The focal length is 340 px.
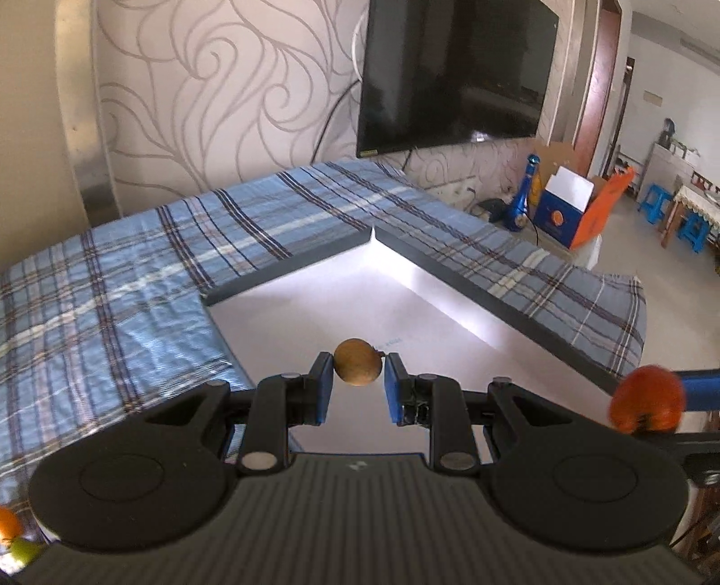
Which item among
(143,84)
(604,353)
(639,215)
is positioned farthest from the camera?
(639,215)

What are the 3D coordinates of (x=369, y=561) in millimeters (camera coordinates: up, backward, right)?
(-41, -37, 2)

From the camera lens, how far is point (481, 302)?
0.25 meters

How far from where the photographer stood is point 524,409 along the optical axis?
78 millimetres

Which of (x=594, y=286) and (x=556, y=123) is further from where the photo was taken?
(x=556, y=123)

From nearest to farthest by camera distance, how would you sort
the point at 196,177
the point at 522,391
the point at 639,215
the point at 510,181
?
the point at 522,391, the point at 196,177, the point at 510,181, the point at 639,215

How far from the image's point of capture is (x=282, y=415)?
79 millimetres

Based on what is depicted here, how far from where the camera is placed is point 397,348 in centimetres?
25.1

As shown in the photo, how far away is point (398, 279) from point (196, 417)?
0.849 ft

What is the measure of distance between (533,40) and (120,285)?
1.25 m

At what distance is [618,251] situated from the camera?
6.507ft

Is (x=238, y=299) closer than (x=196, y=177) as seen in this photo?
Yes

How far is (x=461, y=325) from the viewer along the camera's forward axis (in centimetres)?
27.3

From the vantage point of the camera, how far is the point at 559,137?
1.49 metres

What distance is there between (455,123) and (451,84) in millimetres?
114

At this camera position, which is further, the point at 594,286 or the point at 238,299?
the point at 594,286

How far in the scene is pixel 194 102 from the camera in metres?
0.44

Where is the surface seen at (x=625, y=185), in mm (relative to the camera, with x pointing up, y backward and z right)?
(411, -1042, 1120)

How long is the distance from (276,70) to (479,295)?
0.52m

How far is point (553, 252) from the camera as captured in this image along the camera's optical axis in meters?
1.14

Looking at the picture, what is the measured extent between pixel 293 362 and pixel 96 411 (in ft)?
0.53

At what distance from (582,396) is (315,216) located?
348mm

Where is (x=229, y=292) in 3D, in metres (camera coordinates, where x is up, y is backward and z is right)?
(-0.007, -0.248, -0.101)
